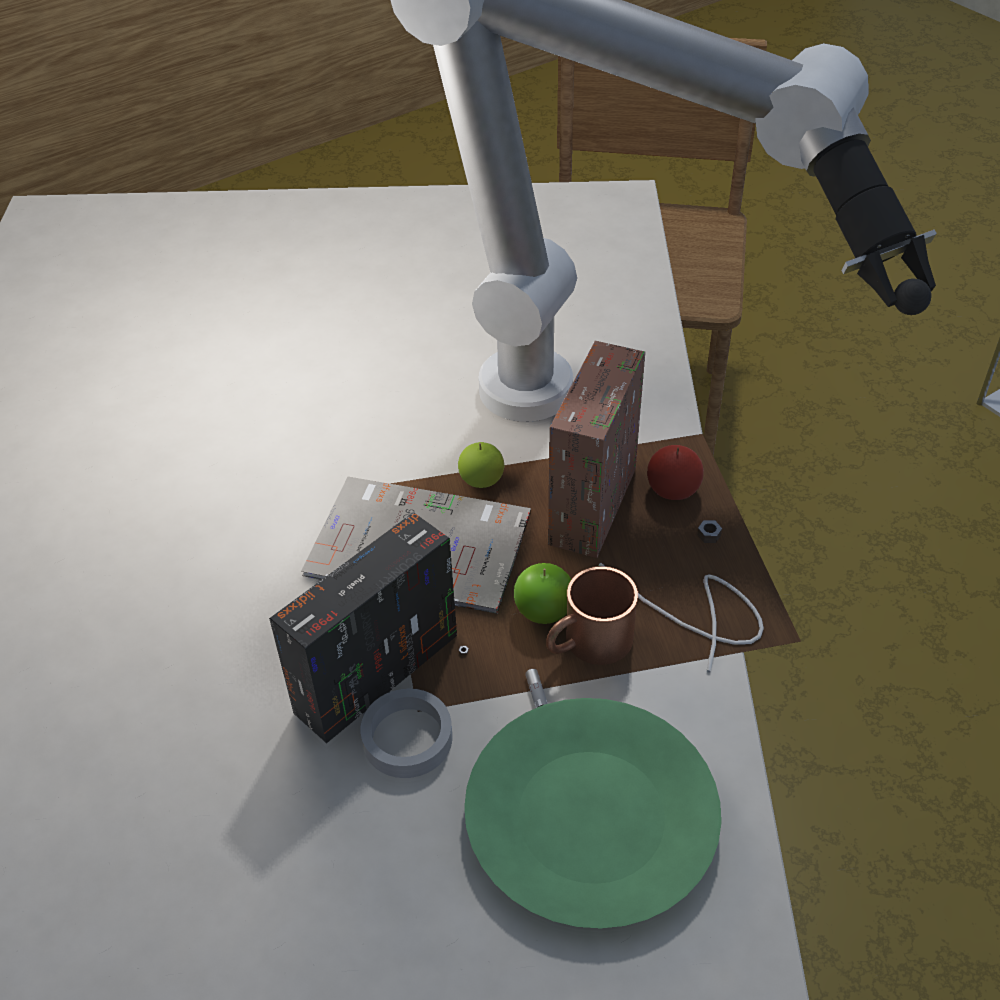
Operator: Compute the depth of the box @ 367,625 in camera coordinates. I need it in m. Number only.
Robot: 1.25
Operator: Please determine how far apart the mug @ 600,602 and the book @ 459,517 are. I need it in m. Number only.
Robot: 0.23
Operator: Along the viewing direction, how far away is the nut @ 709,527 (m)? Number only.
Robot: 1.51
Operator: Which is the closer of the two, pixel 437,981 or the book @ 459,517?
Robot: pixel 437,981
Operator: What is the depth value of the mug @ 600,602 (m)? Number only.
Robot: 1.41
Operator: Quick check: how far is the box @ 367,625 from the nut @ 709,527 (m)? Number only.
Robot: 0.49
